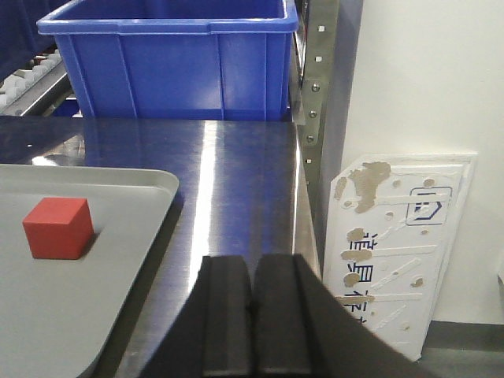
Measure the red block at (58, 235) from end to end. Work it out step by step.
True size: about 5.0 cm
Opposite edges: (58, 197), (58, 258)
Apparent size = 258 - 197 = 61 px
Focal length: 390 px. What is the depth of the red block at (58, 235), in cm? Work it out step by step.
Distance = focal length * true size / apparent size = 390 * 5.0 / 61 = 32.0 cm
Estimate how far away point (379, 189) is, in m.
0.86
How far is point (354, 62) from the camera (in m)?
0.73
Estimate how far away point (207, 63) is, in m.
0.56
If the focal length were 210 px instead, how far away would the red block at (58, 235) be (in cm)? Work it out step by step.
Distance = focal length * true size / apparent size = 210 * 5.0 / 61 = 17.2 cm
